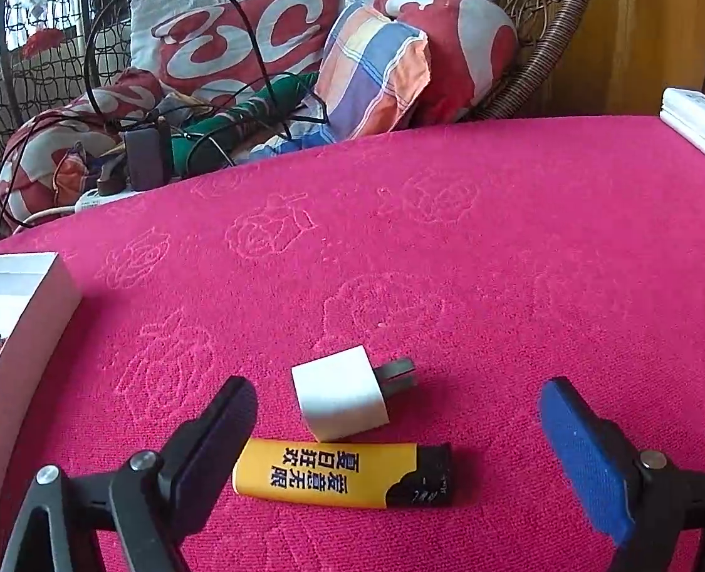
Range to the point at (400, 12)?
317 millimeters
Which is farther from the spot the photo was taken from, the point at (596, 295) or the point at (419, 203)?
The point at (419, 203)
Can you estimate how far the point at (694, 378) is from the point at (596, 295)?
67 millimeters
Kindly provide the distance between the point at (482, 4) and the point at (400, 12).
86 millimeters
